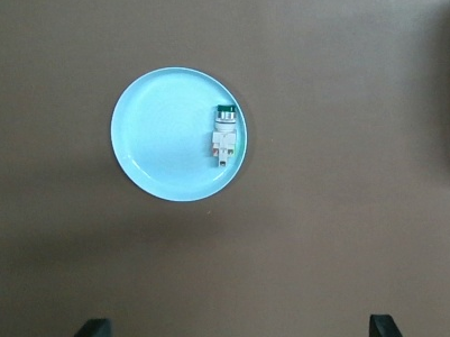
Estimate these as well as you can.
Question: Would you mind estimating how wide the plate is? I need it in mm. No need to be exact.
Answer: Approximately 185 mm

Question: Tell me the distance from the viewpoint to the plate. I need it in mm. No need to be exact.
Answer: Approximately 597 mm

